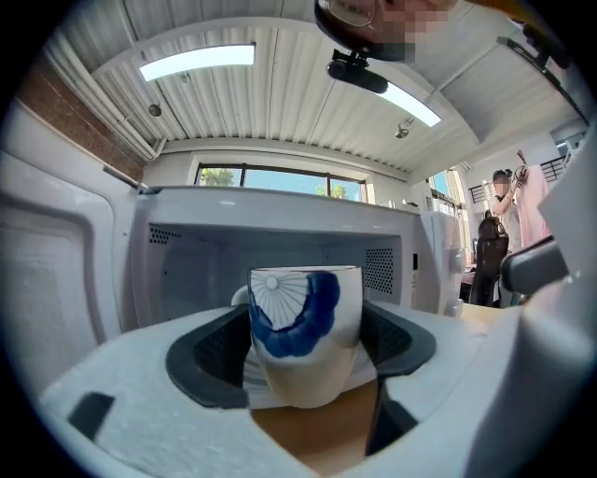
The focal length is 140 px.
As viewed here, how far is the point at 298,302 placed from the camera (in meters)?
0.074

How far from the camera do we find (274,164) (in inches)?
101.44

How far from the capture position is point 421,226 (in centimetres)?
16.8

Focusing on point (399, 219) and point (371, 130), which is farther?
point (371, 130)

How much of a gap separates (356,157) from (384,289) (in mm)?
3112

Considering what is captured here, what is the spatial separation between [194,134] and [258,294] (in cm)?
330.8

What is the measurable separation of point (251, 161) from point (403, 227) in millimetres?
2944

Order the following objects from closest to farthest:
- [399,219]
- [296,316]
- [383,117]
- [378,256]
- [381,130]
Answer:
[296,316] < [399,219] < [378,256] < [383,117] < [381,130]

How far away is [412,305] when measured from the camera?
159mm

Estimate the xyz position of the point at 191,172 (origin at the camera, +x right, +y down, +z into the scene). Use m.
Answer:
(-2.045, -1.242, 2.114)

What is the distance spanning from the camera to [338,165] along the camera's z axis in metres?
2.573

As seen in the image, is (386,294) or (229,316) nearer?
(229,316)

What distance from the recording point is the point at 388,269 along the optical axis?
0.590 feet

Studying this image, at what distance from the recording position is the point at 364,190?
2924mm

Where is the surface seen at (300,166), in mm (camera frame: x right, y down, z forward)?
(3, -1431, 2630)

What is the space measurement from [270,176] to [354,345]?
2.925 m

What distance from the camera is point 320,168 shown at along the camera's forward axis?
2659 millimetres

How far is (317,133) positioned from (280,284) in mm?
2729

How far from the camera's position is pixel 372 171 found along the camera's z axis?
2689 millimetres

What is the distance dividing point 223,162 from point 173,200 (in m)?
3.105

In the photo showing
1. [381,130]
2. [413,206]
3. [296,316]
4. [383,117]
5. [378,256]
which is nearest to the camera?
[296,316]

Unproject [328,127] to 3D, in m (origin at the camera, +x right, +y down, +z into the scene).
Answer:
(0.456, -1.801, 1.918)

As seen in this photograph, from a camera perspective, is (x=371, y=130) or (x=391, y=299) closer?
(x=391, y=299)
